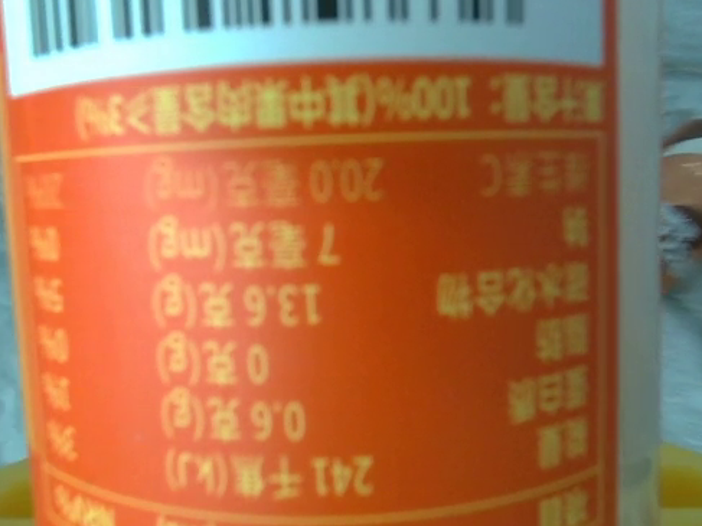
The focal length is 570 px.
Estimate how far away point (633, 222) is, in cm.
5.4
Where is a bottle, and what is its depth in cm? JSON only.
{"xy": [327, 131], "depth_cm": 4.4}
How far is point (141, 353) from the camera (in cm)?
4.6
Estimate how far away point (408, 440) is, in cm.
4.5
